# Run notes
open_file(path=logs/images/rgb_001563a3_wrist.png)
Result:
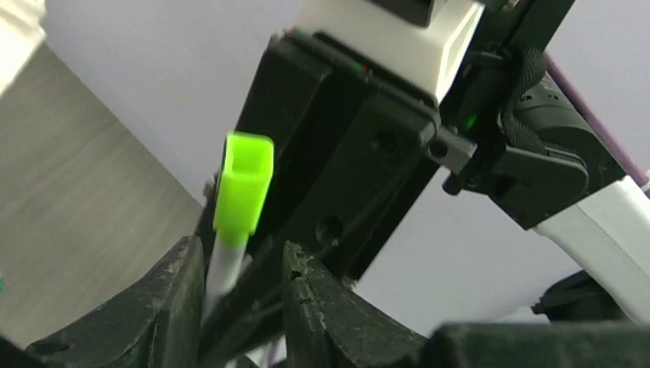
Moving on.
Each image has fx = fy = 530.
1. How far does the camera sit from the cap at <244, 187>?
approx. 12.7 centimeters
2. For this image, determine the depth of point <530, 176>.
approx. 26.4 centimeters
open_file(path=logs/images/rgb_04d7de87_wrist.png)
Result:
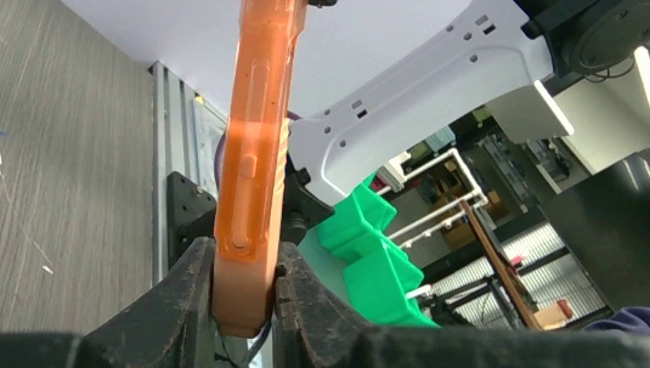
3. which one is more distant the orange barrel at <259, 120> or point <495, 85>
point <495, 85>
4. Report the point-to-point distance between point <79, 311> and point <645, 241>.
approx. 386.0 centimeters
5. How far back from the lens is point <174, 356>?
approx. 6.5 centimeters
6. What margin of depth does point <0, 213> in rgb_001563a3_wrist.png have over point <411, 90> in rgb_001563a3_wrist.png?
approx. 29.2 centimeters
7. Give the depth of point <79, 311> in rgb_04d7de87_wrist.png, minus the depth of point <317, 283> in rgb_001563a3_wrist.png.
23.6 centimeters
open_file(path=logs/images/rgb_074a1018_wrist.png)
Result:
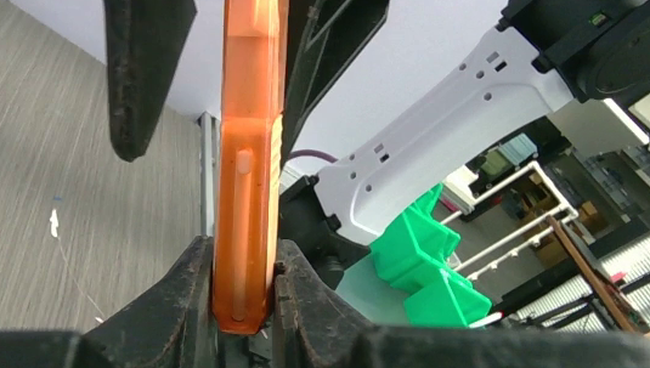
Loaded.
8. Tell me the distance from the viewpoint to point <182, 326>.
approx. 8.0 centimeters
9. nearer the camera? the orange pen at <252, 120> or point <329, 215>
the orange pen at <252, 120>
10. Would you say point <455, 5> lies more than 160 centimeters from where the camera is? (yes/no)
no
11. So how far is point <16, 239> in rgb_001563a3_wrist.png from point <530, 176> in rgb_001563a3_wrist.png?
approx. 44.6 centimeters
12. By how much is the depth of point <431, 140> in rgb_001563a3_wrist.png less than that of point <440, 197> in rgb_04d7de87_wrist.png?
416.6 centimeters
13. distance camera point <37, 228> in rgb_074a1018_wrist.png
approx. 38.2 centimeters
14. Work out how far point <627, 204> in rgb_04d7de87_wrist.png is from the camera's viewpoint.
approx. 382.0 centimeters
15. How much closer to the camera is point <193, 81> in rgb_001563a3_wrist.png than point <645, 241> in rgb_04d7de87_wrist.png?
285.5 centimeters
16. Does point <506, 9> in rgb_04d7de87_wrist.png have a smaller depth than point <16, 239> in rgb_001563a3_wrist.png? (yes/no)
yes
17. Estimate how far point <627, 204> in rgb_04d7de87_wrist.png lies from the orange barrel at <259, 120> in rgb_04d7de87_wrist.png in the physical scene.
approx. 422.8 centimeters
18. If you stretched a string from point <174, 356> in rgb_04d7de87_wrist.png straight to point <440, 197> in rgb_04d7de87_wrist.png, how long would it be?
approx. 436.9 centimeters
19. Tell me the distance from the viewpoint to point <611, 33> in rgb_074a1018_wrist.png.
approx. 35.0 centimeters
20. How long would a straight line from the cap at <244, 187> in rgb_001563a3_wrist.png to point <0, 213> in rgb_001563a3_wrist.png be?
approx. 45.2 centimeters
